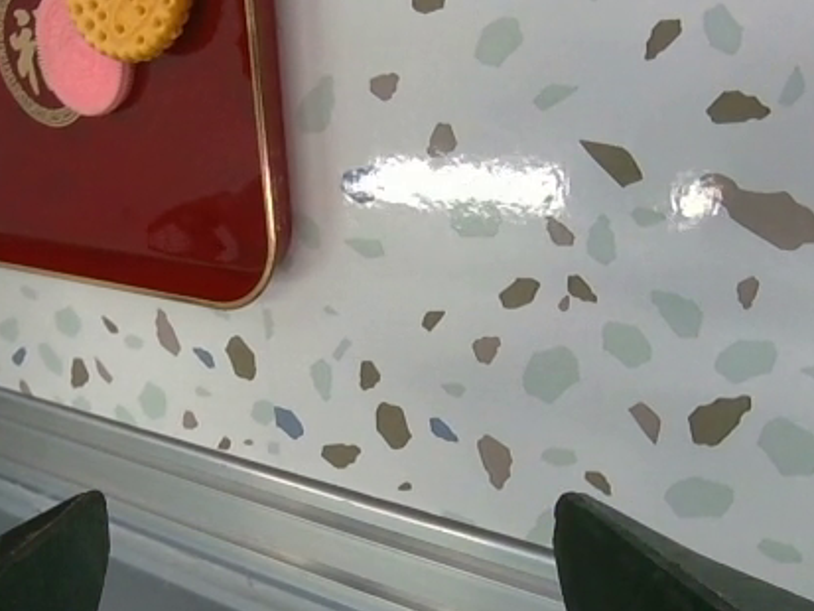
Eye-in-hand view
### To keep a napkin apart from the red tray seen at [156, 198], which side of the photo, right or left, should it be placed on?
right

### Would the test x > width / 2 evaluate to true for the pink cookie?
no

